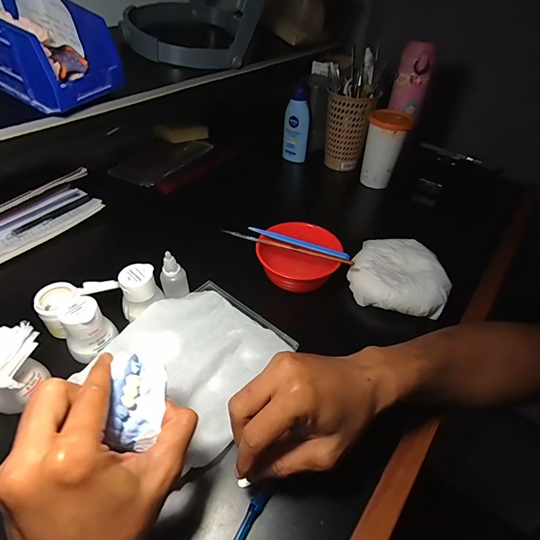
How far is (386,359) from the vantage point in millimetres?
295

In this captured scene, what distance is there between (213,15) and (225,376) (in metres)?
0.641

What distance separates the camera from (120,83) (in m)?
0.426

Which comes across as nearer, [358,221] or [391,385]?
[391,385]

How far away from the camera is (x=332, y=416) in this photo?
0.803 feet

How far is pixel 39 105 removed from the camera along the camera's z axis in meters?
0.395

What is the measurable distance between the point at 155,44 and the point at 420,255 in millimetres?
496

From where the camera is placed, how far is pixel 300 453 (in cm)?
25.7

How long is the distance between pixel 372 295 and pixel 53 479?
0.354 metres

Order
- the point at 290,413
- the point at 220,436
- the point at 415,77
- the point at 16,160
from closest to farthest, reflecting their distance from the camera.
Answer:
the point at 290,413 → the point at 220,436 → the point at 16,160 → the point at 415,77

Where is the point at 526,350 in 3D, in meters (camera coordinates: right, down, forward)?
(0.241, 0.076, 0.322)

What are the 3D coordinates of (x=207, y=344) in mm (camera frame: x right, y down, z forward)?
(-67, 79, 364)

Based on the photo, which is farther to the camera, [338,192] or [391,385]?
[338,192]

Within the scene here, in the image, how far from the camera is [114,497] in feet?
0.611

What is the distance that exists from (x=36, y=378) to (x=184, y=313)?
6.01 inches

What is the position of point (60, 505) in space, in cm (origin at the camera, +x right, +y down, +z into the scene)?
(-10.6, 11.8, 17.2)

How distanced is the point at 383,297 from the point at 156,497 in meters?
0.315

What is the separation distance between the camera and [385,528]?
272 mm

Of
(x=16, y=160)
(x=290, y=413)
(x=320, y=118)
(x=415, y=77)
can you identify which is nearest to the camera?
(x=290, y=413)

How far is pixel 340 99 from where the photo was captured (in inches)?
23.52

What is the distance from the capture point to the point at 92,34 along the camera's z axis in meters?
0.400

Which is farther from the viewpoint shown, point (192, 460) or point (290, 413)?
point (192, 460)

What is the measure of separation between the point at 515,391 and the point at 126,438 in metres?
0.339
